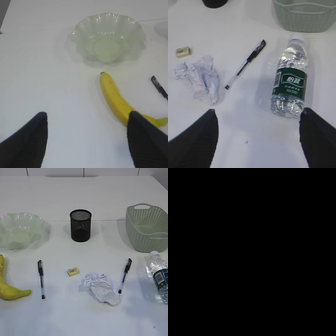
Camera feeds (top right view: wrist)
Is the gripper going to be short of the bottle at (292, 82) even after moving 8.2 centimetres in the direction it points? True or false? True.
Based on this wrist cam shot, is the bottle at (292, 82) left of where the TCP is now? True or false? False.
